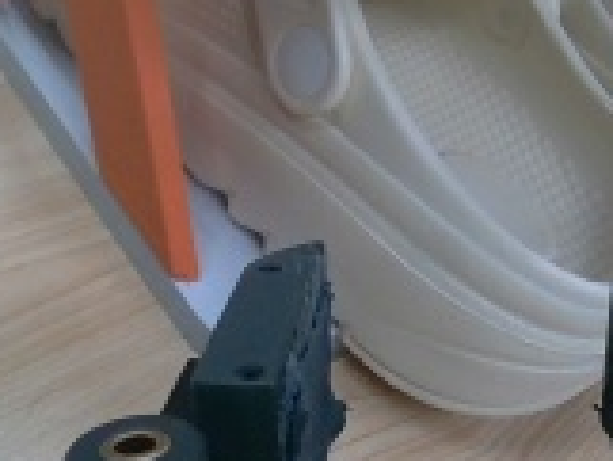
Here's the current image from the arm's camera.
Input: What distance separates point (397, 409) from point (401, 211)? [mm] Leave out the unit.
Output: 61
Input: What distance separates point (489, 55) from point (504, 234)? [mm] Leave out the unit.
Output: 84
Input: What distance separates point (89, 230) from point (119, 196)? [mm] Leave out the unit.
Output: 17
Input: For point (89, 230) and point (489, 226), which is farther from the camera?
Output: point (89, 230)
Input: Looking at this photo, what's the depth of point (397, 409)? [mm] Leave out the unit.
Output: 216
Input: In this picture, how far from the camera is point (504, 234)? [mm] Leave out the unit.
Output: 173
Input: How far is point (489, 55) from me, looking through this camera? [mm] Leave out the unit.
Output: 239
